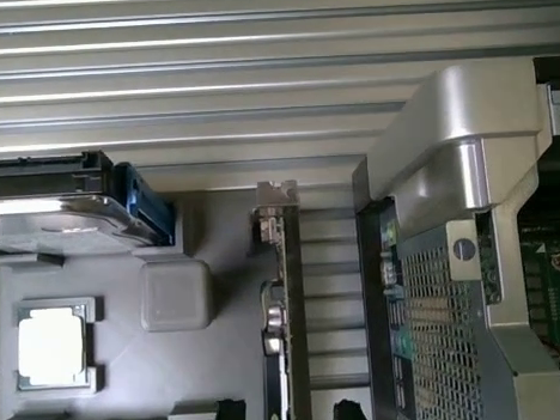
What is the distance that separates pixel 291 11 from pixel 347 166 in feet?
0.44

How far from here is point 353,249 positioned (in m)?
0.34

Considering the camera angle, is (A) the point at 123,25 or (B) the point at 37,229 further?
(A) the point at 123,25

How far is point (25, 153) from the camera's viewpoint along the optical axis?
349 mm

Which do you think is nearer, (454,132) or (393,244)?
(454,132)

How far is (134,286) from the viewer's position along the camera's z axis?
327 mm

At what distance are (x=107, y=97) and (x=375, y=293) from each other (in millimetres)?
248

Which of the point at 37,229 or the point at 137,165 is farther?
the point at 137,165

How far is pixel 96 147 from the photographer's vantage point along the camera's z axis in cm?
35.3

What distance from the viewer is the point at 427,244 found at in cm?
24.3

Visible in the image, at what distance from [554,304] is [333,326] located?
149mm

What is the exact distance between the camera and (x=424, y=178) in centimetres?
22.9

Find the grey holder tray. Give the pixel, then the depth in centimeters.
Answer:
(193, 377), 31.8 centimeters

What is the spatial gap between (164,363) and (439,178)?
220mm

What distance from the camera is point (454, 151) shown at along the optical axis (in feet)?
0.63

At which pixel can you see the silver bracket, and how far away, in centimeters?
(277,198), 22.1 centimeters

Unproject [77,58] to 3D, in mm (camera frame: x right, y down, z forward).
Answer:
(-159, -119, 366)

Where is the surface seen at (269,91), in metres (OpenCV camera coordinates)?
(-0.008, -0.090, 0.367)

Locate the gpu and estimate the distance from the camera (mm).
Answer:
[282,341], 250 mm

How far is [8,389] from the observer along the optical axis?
1.004ft
